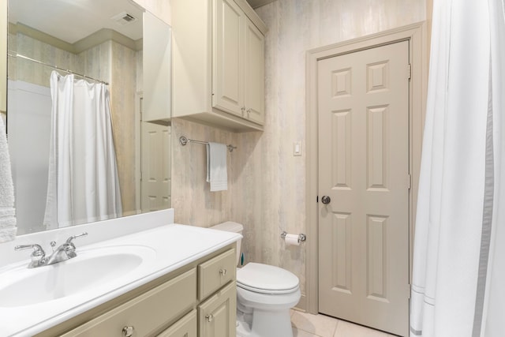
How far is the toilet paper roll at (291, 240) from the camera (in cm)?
190.2
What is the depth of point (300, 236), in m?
1.921
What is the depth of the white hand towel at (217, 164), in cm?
184.5
